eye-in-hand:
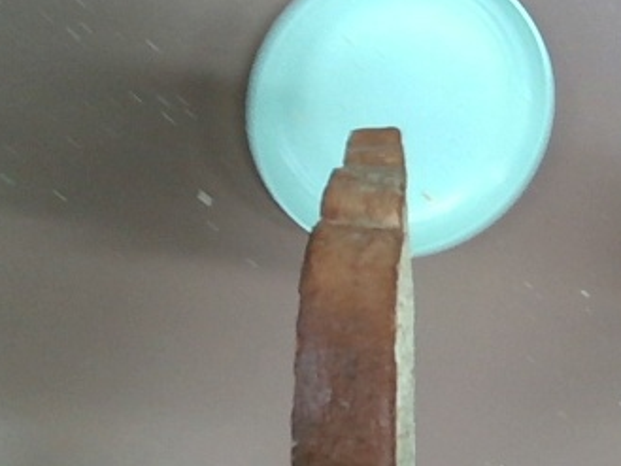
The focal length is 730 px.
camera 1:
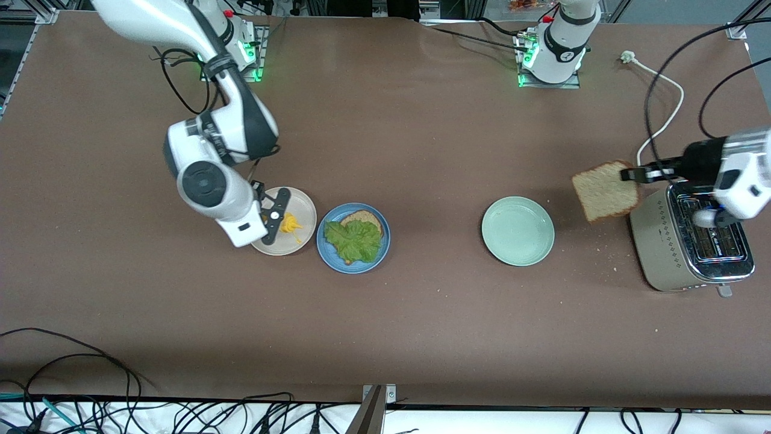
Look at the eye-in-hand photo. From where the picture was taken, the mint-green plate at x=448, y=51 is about 18.7 inches away.
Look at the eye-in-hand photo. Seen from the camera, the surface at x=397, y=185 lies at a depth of 6.3 inches.
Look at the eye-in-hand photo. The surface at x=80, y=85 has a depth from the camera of 18.1 inches.
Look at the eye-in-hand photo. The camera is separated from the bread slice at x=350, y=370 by 5.0 inches.
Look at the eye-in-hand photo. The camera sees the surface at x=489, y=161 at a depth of 20.2 inches.
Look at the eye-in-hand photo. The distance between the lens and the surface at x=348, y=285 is 5.2 inches.
